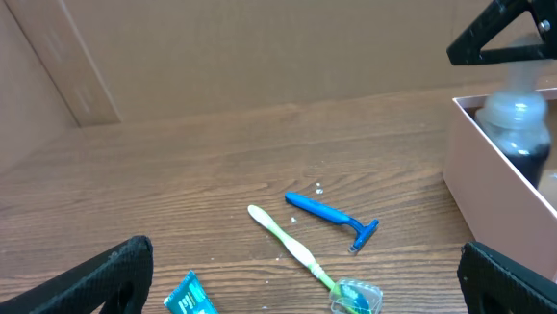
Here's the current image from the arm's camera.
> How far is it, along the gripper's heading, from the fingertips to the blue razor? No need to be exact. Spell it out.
twenty-one centimetres
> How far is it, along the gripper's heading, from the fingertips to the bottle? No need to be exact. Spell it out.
fifteen centimetres
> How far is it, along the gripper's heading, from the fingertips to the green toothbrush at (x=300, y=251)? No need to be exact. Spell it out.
fifteen centimetres
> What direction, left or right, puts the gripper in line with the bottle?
right
